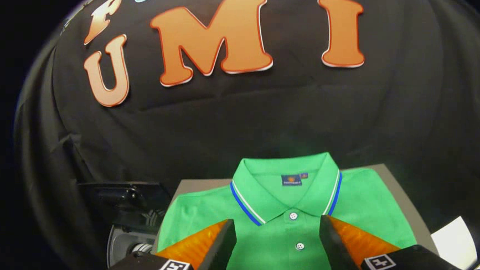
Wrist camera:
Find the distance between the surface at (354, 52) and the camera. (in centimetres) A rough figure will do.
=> 39 cm
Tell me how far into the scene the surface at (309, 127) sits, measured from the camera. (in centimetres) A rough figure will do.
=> 55 cm
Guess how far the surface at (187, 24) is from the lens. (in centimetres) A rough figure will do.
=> 41 cm
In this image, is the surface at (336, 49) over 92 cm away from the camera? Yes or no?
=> no
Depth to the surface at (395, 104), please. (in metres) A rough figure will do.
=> 0.44 m
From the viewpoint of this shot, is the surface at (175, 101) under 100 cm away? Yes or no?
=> yes
